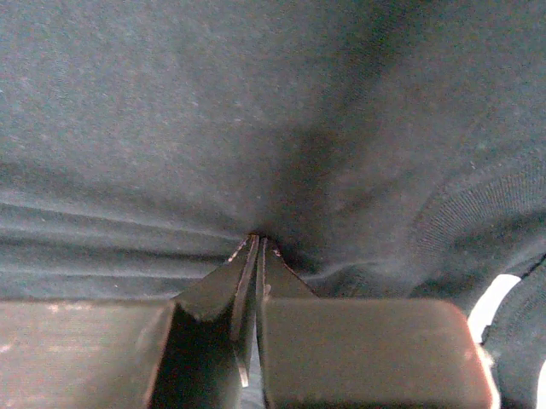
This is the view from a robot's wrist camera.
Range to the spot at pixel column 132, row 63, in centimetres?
10.2 cm
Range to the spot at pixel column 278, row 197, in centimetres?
12.8 cm
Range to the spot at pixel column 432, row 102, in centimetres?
10.4 cm
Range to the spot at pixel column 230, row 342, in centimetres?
7.2 cm
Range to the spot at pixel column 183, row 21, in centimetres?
9.4 cm
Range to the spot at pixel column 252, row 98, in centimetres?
10.7 cm
